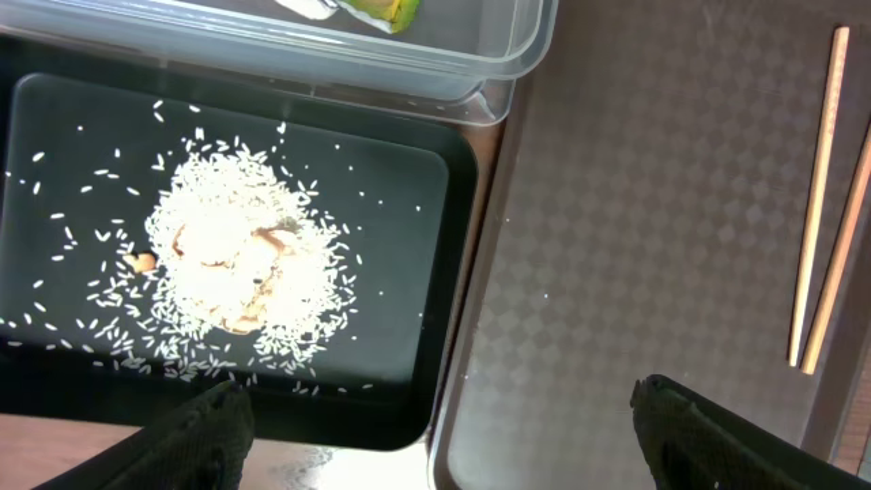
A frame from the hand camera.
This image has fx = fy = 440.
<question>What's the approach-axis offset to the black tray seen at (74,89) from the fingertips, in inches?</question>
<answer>roughly 7.4 in</answer>
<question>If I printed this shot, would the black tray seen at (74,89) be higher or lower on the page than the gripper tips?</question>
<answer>higher</answer>
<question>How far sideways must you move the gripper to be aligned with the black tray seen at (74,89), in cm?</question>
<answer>left 20.5 cm</answer>
